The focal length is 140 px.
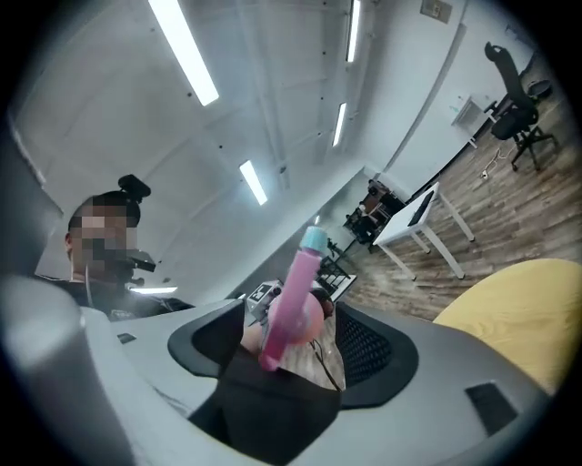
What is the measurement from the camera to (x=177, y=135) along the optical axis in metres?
1.72

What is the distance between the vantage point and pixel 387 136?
3522mm

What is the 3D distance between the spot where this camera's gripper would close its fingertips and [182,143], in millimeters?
3178

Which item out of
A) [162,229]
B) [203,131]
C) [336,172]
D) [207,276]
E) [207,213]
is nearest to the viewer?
[203,131]

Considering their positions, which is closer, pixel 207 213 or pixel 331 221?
pixel 207 213

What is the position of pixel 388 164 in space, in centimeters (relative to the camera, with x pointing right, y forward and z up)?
(384.9, 432.1, 268.4)

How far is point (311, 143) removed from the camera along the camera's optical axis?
154.02 inches

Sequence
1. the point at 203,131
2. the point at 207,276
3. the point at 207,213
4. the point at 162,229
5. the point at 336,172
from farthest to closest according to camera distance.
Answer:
the point at 336,172
the point at 207,276
the point at 207,213
the point at 162,229
the point at 203,131

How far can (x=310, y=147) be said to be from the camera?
4.05 m

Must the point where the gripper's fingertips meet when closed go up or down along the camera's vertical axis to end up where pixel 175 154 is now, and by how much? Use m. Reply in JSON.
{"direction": "up", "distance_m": 1.554}

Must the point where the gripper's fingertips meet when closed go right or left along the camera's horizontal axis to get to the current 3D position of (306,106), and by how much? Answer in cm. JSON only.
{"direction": "right", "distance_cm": 45.6}

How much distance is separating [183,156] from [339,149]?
5.37 meters

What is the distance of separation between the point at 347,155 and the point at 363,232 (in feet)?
11.38

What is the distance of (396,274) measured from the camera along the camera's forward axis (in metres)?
2.15

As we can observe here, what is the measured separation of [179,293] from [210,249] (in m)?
2.07

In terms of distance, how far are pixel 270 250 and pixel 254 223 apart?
1139 millimetres

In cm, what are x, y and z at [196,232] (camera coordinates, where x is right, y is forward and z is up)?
(-269.8, 355.6, 2.4)

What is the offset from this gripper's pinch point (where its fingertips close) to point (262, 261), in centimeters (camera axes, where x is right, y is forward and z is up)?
(-90.8, 439.3, -89.7)

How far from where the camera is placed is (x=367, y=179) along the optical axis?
575.5cm

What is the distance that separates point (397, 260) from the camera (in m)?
1.71

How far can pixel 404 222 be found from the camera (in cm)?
130.4

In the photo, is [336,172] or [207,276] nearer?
[207,276]

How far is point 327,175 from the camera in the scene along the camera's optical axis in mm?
5176

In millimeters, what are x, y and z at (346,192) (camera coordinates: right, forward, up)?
(2649, 5933, 1891)

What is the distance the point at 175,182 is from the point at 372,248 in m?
6.32

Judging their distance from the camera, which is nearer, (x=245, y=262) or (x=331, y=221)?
(x=245, y=262)

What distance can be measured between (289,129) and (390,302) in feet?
14.17
